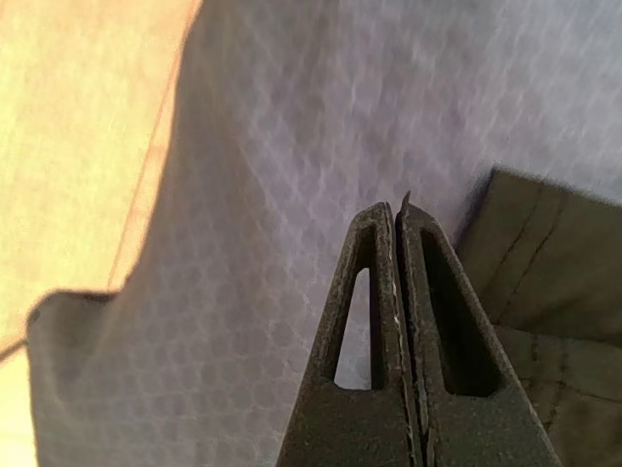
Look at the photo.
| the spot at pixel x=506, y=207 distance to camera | 14.9 centimeters |
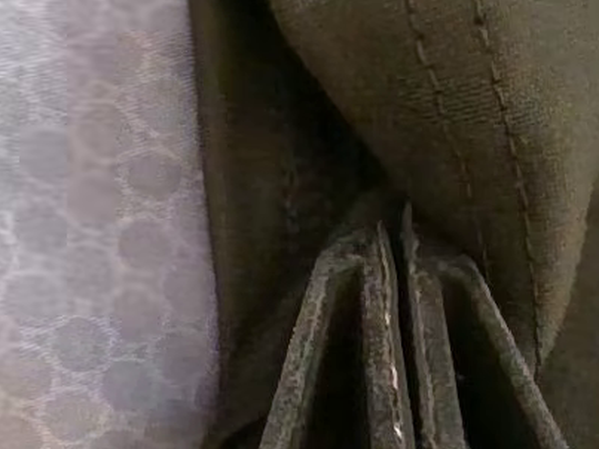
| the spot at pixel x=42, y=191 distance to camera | 12.1 centimeters |
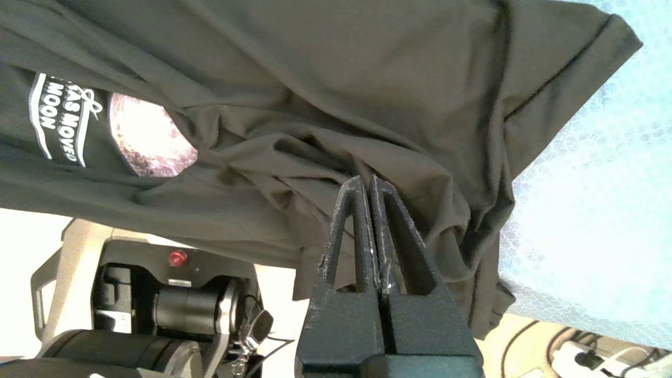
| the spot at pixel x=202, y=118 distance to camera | 18.3 centimeters |
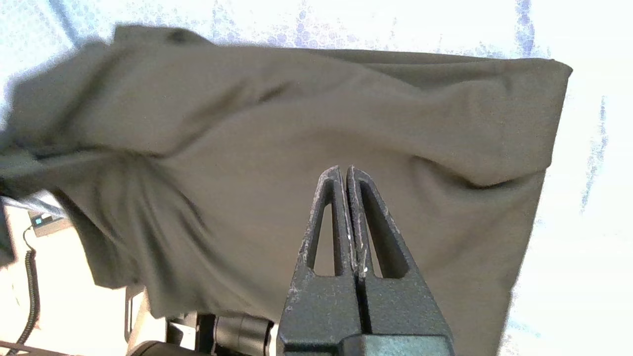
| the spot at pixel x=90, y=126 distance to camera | 23.2 centimeters |
